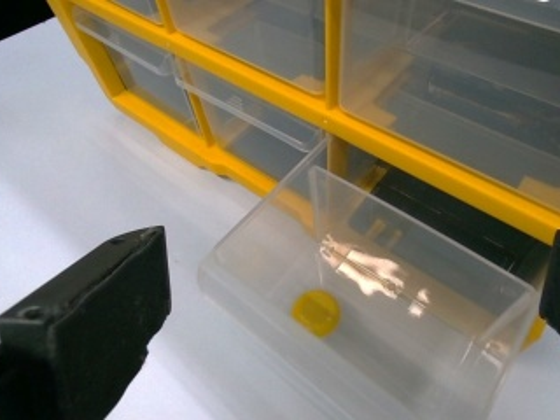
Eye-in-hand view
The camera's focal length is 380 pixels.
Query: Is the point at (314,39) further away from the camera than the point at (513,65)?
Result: Yes
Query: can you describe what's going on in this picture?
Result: a yellow-framed organizer with see-through plastic drawers sits on a pale surface, and one of its lower drawers is pulled open with a small round yellow thing inside. black gripper fingers show at the left and right edges of the photo.
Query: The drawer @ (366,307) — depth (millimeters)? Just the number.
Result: 242
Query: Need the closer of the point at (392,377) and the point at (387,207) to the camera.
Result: point at (387,207)
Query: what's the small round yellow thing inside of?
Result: the open clear drawer
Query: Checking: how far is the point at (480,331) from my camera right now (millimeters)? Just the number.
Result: 192
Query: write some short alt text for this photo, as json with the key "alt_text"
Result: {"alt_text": "an open clear drawer of a yellow-framed organizer holding a small yellow object, with black gripper fingers at the sides"}
